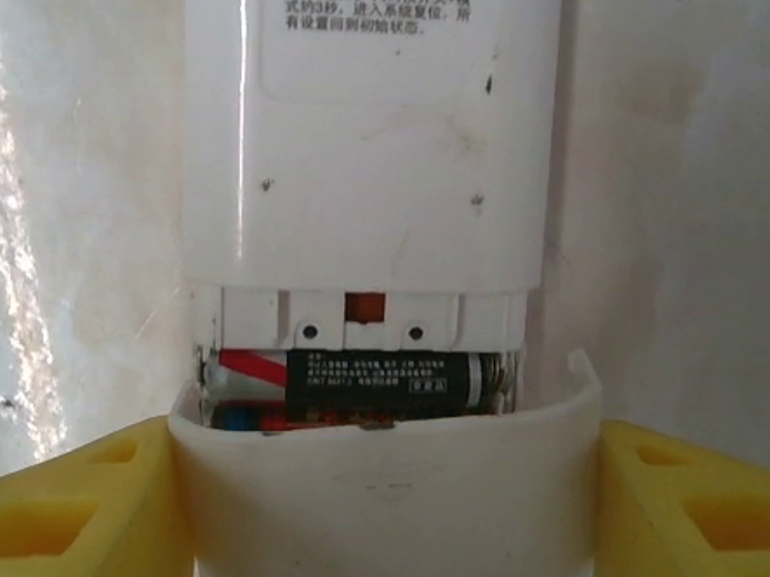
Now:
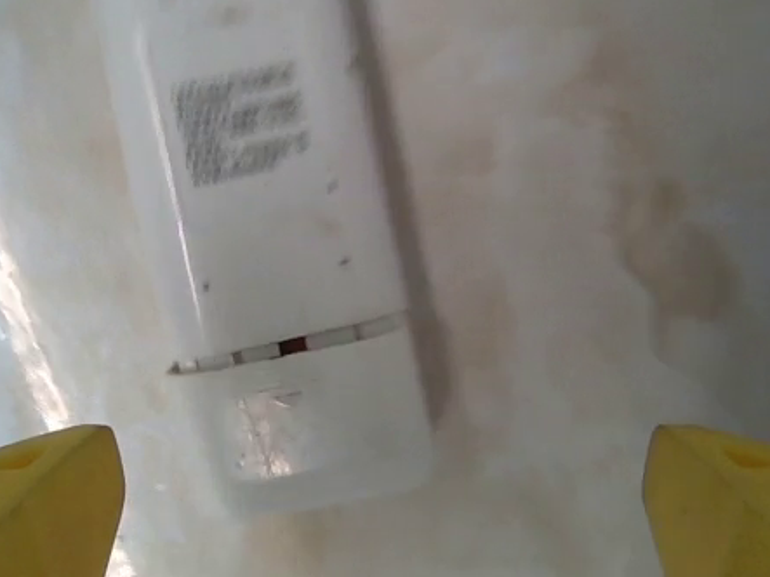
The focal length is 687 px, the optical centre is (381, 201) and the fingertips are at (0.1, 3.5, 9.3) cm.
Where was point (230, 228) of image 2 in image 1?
[324, 105]
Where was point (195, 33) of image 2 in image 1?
out of view
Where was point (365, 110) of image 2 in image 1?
out of view
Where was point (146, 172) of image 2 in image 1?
out of view
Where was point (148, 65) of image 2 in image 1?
out of view
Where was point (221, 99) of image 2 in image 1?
out of view
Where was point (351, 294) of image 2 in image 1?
[471, 251]
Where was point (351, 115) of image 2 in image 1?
out of view
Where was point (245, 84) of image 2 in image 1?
out of view
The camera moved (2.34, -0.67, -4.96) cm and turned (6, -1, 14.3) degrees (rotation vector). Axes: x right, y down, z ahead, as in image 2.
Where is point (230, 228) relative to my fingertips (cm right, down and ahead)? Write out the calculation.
Same point in image 1: (324, 105)
Lens distortion: small
With the camera's turn undone = (324, 105) rotated by (-6, 1, -14.3) degrees = (324, 192)
Disparity in x = 324 − 230 = 94 px
Pixels from centre = 324 − 381 = -57 px
Depth = (focal length × move right − pixels from centre × move ahead) / disparity = (687 × 2.34 − (-57) × (-4.96)) / 94 = (1607.58 − 282.72) / 94 = 1324.86 / 94 = 14.1 cm
Right of the camera = (x − centre x) × depth / focal length = (230 − 381) × 14.1 / 687 = -3.1 cm
Down from the camera = (y − centre y) × depth / focal length = (228 − 201) × 14.1 / 687 = 0.6 cm
From the fingertips = (right, down, depth) − fingertips = (-3.1, 0.6, 14.1) − (0.1, 3.5, 9.3) = (-3.2, -2.9, 4.8) cm
Between the fingers? no
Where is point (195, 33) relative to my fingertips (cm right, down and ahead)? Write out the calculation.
Same point in image 1: out of view, so can't triangulate
Estimated depth ≈ 14.2 cm
Right of the camera = (x − centre x) × depth / focal length = (195 − 381) × 14.2 / 687 = -3.8 cm
Down from the camera = (y − centre y) × depth / focal length = (33 − 201) × 14.2 / 687 = -3.5 cm
From the fingertips = (right, down, depth) − fingertips = (-3.8, -3.5, 14.2) − (0.1, 3.5, 9.3) = (-3.9, -7.0, 4.9) cm
Between the fingers? no
